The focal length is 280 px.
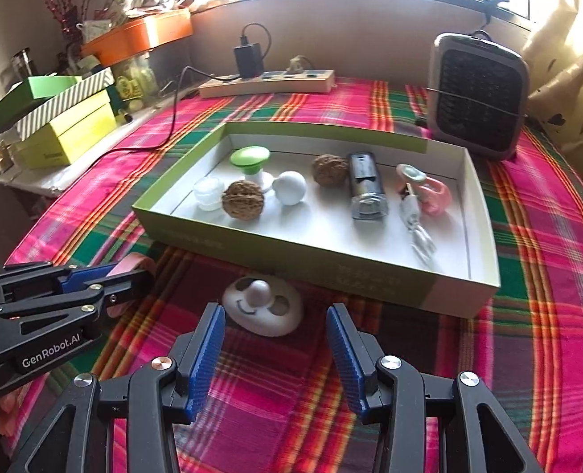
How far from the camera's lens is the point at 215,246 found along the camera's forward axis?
6.63 inches

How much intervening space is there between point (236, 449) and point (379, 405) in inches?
3.29

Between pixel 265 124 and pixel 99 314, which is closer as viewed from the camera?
pixel 99 314

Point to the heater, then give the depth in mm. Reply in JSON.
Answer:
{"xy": [478, 94], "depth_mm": 208}

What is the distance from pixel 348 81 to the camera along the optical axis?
46.5 centimetres

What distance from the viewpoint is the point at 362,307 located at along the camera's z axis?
15.2 centimetres

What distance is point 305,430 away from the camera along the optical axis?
107 millimetres

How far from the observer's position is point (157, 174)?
0.280 metres

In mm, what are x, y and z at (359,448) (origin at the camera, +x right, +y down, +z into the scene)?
(34, 99, 98)

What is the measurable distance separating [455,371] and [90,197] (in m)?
0.391

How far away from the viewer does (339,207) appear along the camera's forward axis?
8.17 inches

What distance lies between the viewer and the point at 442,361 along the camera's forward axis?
122 mm

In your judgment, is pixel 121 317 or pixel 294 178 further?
pixel 294 178

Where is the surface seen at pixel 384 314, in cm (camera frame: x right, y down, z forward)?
(5.4, 4.4, 14.7)

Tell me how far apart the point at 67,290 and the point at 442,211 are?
274 mm

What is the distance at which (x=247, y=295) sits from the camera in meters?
0.137

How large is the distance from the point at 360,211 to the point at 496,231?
0.120 m

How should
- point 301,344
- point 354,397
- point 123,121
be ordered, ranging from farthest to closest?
point 123,121
point 301,344
point 354,397
